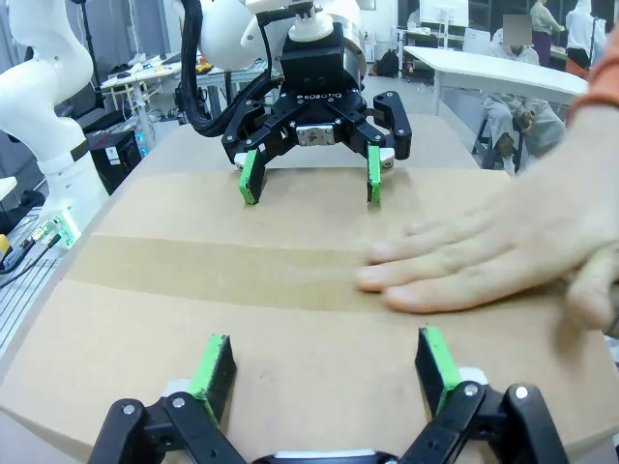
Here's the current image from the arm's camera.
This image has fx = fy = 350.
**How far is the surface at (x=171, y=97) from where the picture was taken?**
78.2 in from the camera.

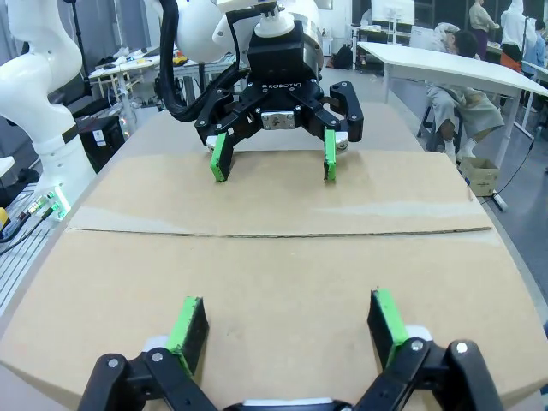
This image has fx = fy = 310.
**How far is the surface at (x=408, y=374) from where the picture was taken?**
3.2 in from the camera.

